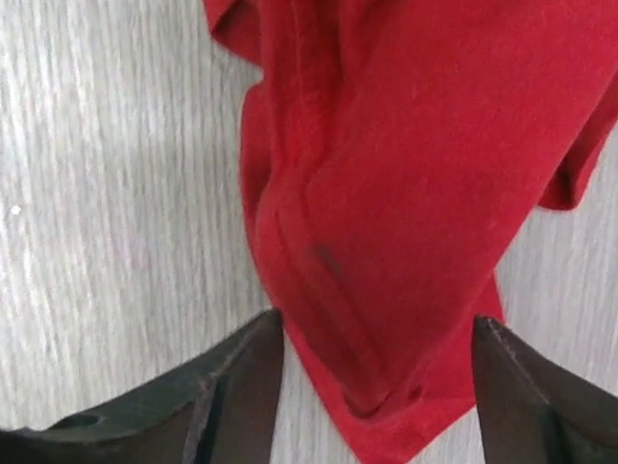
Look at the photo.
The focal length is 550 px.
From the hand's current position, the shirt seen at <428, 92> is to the right.
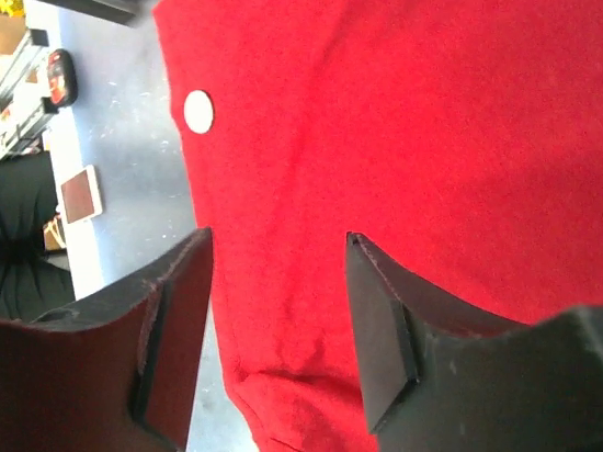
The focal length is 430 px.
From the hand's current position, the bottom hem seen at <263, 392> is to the left.
